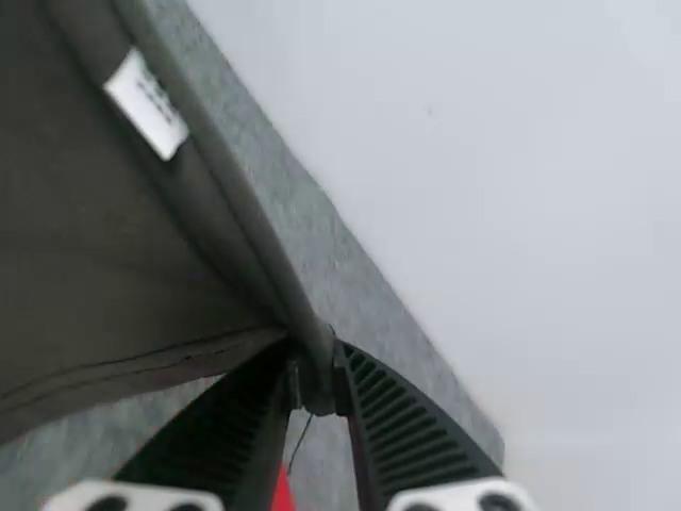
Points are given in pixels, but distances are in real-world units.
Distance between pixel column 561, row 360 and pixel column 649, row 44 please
Around 36.2 centimeters.
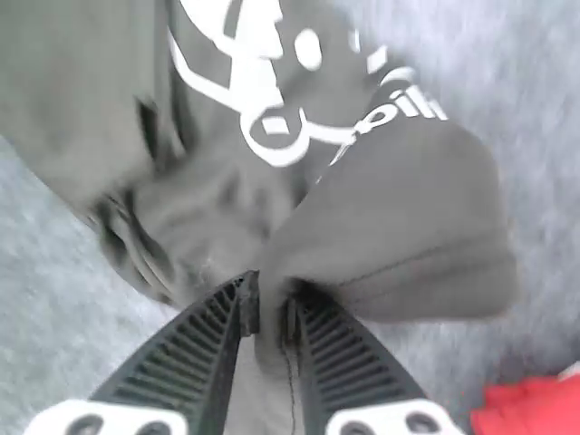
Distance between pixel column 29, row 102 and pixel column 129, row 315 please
Around 11.0 centimeters.
